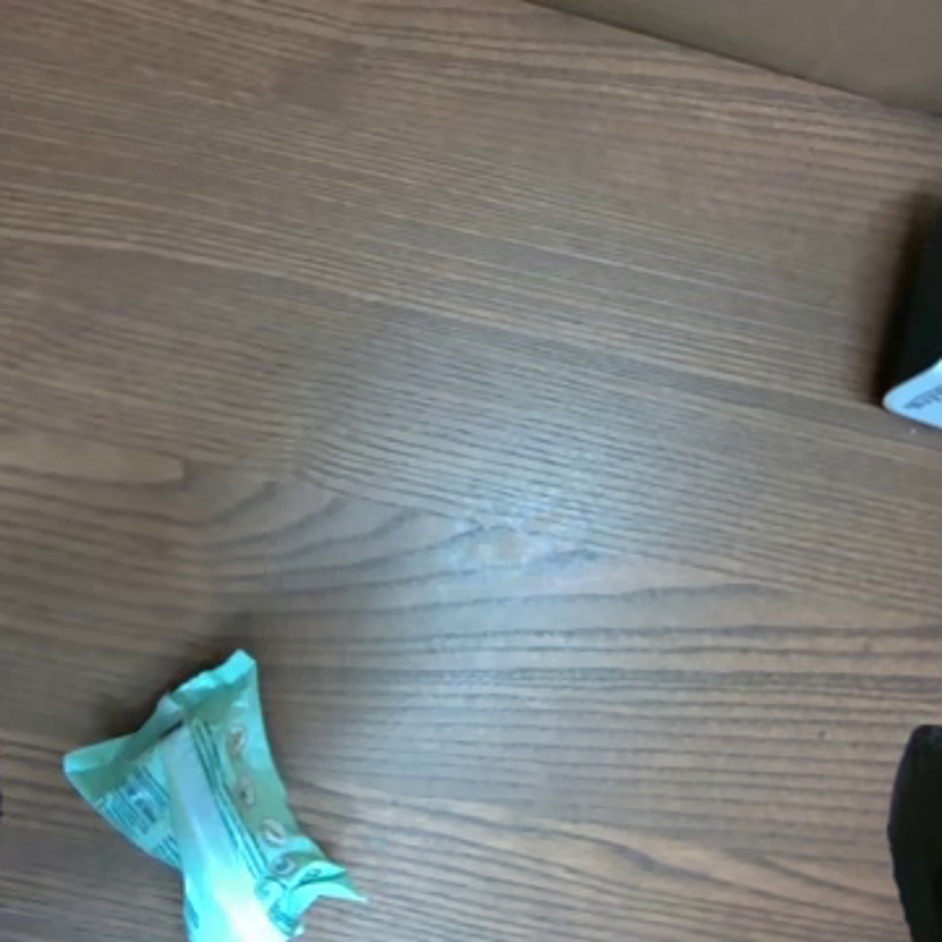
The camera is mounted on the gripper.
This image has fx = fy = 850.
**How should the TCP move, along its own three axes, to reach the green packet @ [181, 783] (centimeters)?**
Go 9.2 cm to the left, 16.8 cm down and 15.9 cm forward.

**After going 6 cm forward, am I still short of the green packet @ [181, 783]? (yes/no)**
yes

